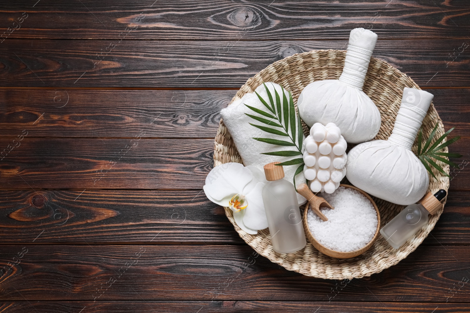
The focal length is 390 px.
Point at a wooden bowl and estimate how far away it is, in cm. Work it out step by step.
Pixel: (340, 253)
Edge pixels: (311, 243), (379, 218)
Size in pixels = √((379 − 311)² + (243 − 218)²) = 72 px
Real size ≈ 11.5 cm
Distance = focal length × real size ÷ size in pixels = 390 × 11.5 ÷ 72 = 62.3 cm
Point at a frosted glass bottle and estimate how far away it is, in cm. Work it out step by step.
Pixel: (282, 211)
Edge pixels: (271, 162), (291, 252)
Size in pixels = √((291 − 271)² + (252 − 162)²) = 92 px
Real size ≈ 14.8 cm
Distance = focal length × real size ÷ size in pixels = 390 × 14.8 ÷ 92 = 62.7 cm
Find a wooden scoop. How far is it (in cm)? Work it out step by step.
Pixel: (314, 201)
Edge pixels: (299, 185), (327, 219)
Size in pixels = √((327 − 299)² + (219 − 185)²) = 44 px
Real size ≈ 7.2 cm
Distance = focal length × real size ÷ size in pixels = 390 × 7.2 ÷ 44 = 63.8 cm
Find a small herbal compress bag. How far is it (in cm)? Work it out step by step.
Pixel: (394, 156)
Edge pixels: (377, 196), (421, 90)
Size in pixels = √((421 − 377)² + (196 − 90)²) = 115 px
Real size ≈ 18.0 cm
Distance = focal length × real size ÷ size in pixels = 390 × 18.0 ÷ 115 = 61.0 cm
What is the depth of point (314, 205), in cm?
62.7
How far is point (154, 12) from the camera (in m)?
0.756
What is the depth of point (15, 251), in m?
0.725
